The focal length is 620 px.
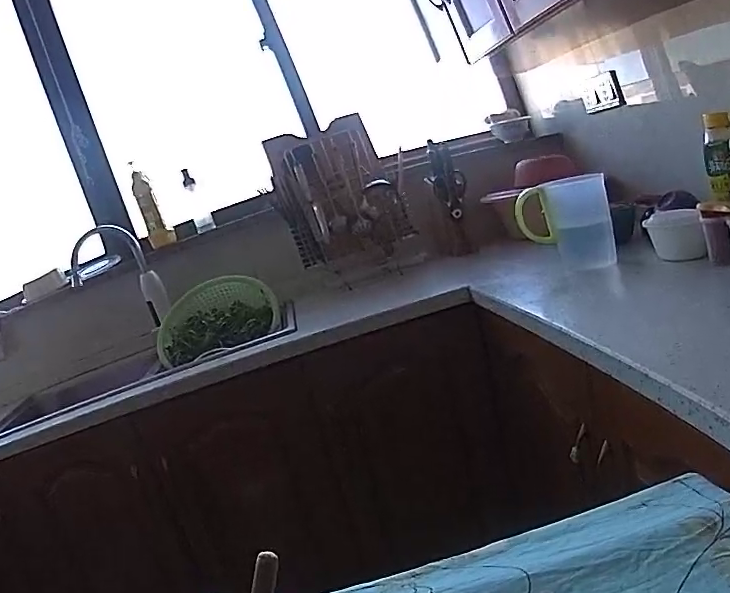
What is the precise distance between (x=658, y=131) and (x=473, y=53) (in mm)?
460

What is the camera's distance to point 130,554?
1.143 m

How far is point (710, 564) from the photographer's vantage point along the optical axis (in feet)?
1.131

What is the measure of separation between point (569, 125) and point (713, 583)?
4.919ft

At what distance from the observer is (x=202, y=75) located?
1.736 metres

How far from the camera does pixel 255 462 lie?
116.0 centimetres

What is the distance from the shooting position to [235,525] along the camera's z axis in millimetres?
1171

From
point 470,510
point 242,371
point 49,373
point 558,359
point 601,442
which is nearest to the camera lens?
point 601,442

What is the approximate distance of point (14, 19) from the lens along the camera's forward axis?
63.88 inches

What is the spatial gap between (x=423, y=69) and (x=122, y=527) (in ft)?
4.911

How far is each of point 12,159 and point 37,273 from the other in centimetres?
38.5

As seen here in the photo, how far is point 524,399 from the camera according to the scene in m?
1.012

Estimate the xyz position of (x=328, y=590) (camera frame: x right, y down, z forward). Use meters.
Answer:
(-0.066, 0.628, 1.219)

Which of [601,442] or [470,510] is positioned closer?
[601,442]

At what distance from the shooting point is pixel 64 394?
148.0cm

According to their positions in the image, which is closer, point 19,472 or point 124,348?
point 19,472

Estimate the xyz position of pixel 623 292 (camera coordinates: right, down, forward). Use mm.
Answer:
(374, -24, 843)

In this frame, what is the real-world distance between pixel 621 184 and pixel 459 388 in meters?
0.712

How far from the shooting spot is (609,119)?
4.636 ft

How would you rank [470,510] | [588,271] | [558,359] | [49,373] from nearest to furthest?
[558,359], [588,271], [470,510], [49,373]

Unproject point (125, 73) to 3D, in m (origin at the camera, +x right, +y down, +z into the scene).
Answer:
(-0.676, -0.716, 1.700)

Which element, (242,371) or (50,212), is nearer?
(242,371)

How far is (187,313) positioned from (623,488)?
3.457ft
